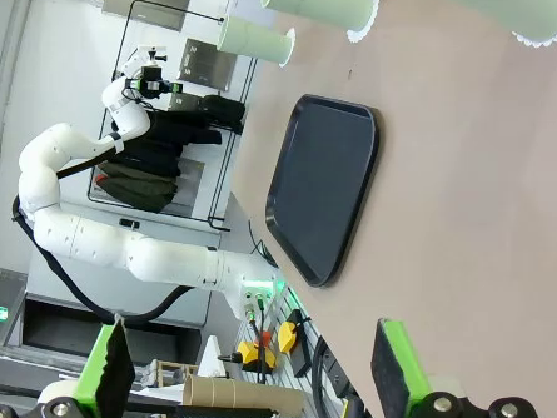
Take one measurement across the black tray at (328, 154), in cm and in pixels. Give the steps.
Real size ~ 26.6 cm
Edge pixels: (296, 266), (343, 101)
Apparent size = sqrt((343 - 296)**2 + (266 - 101)**2) = 172 px
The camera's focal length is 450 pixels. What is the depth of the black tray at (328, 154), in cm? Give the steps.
Depth = focal length * real size / apparent size = 450 * 26.6 / 172 = 69.6 cm
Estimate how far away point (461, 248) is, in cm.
38.3
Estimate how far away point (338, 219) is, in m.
0.621
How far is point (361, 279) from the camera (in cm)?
54.0
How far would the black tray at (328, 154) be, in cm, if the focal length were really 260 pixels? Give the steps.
Depth = focal length * real size / apparent size = 260 * 26.6 / 172 = 40.2 cm
